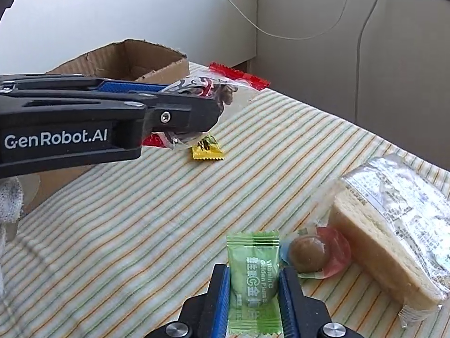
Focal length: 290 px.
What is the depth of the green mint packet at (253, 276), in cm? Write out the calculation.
True size ≈ 4.5 cm
Edges: (252, 233), (255, 334)
Size in pixels = sqrt((255 - 252)^2 + (334 - 233)^2) = 101 px
Distance = focal length * true size / size in pixels = 290 * 4.5 / 101 = 12.9 cm
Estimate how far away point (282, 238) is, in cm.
20.3
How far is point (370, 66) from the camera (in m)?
0.539
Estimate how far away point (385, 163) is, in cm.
19.5
